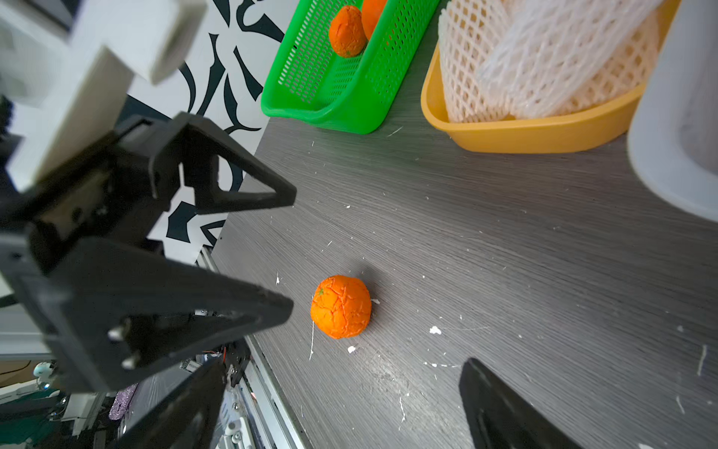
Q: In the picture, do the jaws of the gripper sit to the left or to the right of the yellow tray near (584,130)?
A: Left.
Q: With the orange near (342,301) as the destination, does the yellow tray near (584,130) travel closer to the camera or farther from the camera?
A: Farther.
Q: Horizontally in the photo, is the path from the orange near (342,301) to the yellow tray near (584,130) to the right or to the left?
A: Right.
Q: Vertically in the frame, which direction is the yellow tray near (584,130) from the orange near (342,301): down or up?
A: Up.
